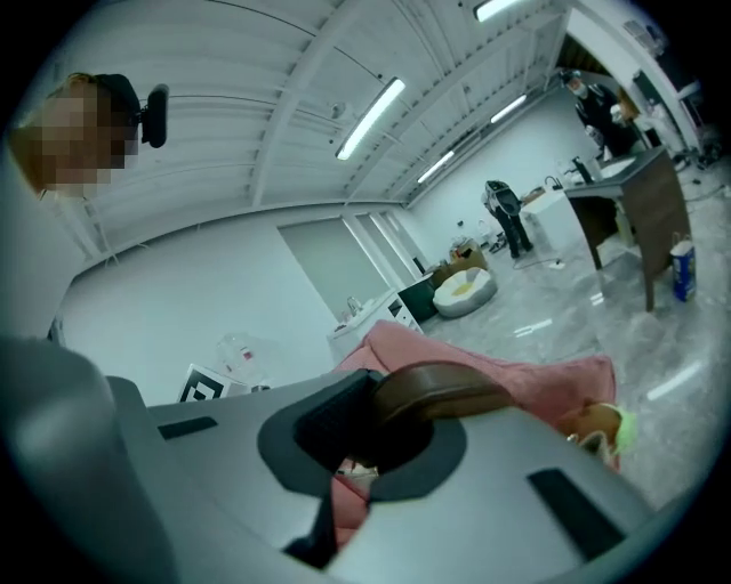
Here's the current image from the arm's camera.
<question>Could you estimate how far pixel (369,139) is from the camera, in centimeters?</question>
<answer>Roughly 222.6 cm from the viewpoint.</answer>
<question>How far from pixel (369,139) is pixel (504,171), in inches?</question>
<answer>I'd say 136.8 in.</answer>
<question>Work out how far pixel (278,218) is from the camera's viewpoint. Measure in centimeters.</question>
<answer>227.3 cm from the camera.</answer>
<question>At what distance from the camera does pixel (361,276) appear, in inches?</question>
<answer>Somewhere near 117.1 in.</answer>
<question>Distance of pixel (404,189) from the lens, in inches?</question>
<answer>167.1 in, roughly.</answer>
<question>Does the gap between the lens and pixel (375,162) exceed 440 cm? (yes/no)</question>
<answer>No</answer>
